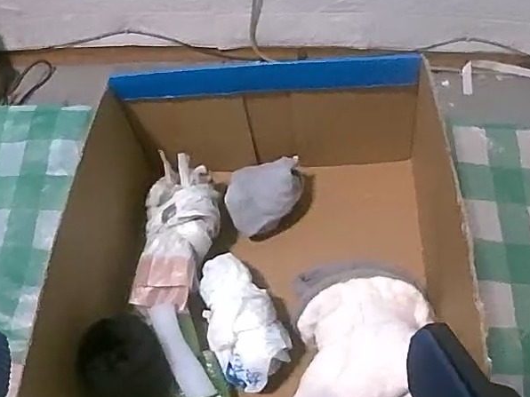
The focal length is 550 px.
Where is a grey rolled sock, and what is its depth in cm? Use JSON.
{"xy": [264, 194], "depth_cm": 37.8}
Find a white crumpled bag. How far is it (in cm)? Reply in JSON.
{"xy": [244, 319], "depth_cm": 31.6}
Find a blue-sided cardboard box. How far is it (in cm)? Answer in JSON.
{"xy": [261, 88], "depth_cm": 36.7}
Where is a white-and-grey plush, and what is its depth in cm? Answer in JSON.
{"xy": [356, 362], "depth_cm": 27.0}
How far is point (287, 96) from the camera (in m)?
0.37
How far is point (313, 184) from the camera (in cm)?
42.1
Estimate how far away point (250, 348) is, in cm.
30.7
